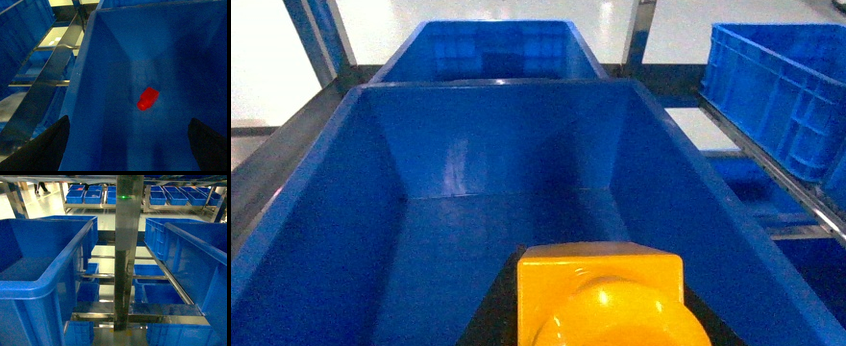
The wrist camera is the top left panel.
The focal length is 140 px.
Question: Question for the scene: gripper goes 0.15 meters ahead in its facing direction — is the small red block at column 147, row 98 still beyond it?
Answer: Yes.

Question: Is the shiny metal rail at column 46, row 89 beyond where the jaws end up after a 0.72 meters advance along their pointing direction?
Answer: No.

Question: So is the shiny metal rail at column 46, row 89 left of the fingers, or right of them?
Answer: Left.

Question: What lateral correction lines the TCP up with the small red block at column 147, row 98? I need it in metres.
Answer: Right: 0.068 meters.

